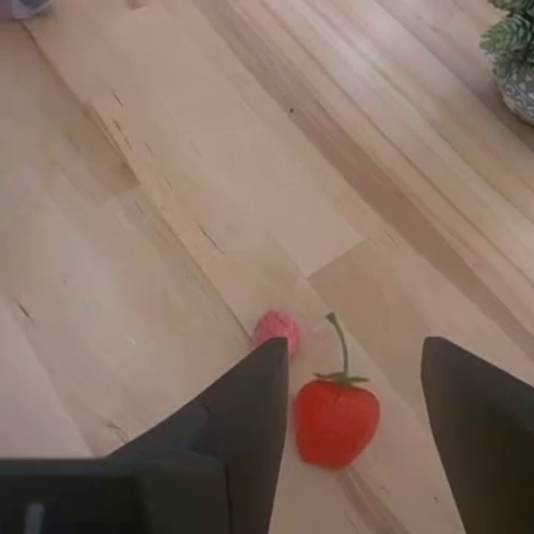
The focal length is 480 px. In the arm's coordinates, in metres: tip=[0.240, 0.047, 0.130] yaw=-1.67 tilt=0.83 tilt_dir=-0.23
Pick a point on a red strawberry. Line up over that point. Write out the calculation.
Red strawberry: at (335, 420)
Going straight down, the gripper lands at: (300, 431)
Error right in the picture ≈ 0.016 m
Error up in the picture ≈ 0.005 m
Picture right, in the arm's axes = (cos(yaw), sin(yaw)) = (cos(-1.67), sin(-1.67)) = (-0.099, -0.995)
Picture up, in the arm's axes = (-sin(yaw), cos(yaw)) = (0.995, -0.099)
Move = error right × picture right + error up × picture up = 0.016 × (-0.099, -0.995) + 0.005 × (0.995, -0.099) = (0.003, -0.016) m
New position = tip + move = (0.240, 0.047) + (0.003, -0.016) = (0.243, 0.031) m
Distance to move = √(0.003² + (-0.016)²) = 0.016 m
Lined up before the move (within 0.02 m)? 0.016 < 0.02, so yes
